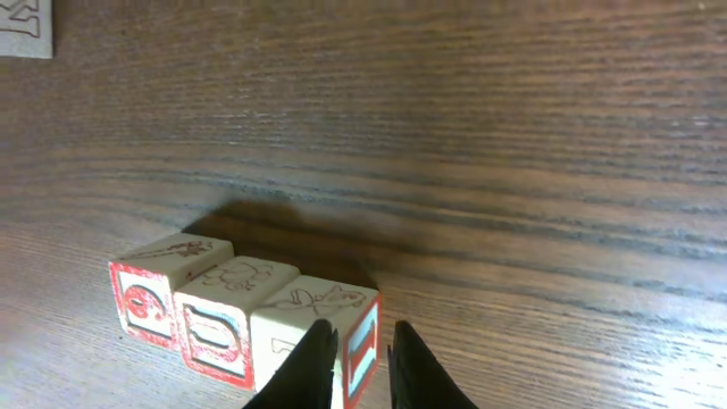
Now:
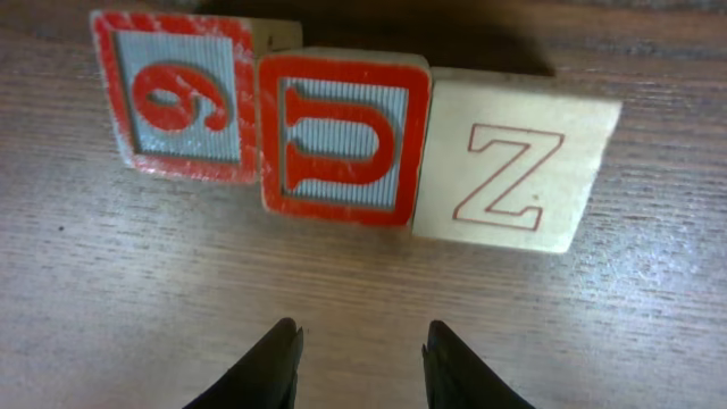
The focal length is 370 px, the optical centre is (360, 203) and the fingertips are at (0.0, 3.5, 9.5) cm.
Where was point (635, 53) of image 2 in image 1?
[419, 281]
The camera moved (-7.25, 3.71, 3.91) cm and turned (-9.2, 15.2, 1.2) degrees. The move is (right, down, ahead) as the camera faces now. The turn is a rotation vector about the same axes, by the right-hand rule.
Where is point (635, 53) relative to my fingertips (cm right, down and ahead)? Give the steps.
Match in image 1: (419, 281)
Lens distortion: small
Corrected for the turn = (419, 281) rotated by (9.2, -15.2, -1.2) degrees = (321, 220)
Parallax in x = 321 - 635 = -314 px
Pixels from centre = 321 - 360 = -39 px
Depth = (focal length * move right - pixels from centre * move ahead) / parallax = (370 * (-7.25) - (-39) * 3.91) / (-314) = (-2682.5 - (-152.49)) / (-314) = -2530.01 / (-314) = 8.1 cm
Right of the camera = (x - centre x) * depth / focal length = (635 - 360) * 8.1 / 370 = 6.0 cm
Down from the camera = (y - centre y) * depth / focal length = (53 - 203) * 8.1 / 370 = -3.3 cm
Offset = (right, down, depth) - fingertips = (6.0, -3.3, 8.1) - (0.0, 3.5, 9.5) = (6.0, -6.8, -1.4) cm
Would the fingertips close on that exact spot? no
